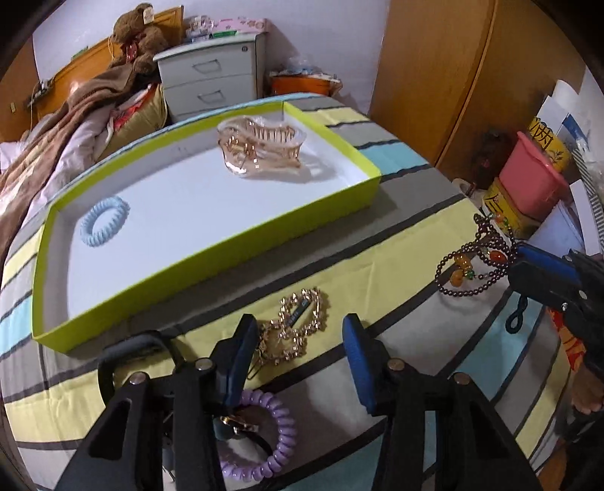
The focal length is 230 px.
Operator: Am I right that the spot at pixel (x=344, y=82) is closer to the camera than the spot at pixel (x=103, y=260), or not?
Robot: no
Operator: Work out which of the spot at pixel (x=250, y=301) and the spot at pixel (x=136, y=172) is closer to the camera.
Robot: the spot at pixel (x=250, y=301)
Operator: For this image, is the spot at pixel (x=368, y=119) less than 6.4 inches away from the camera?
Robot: no
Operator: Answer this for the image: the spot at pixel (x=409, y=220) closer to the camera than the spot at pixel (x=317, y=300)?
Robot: no
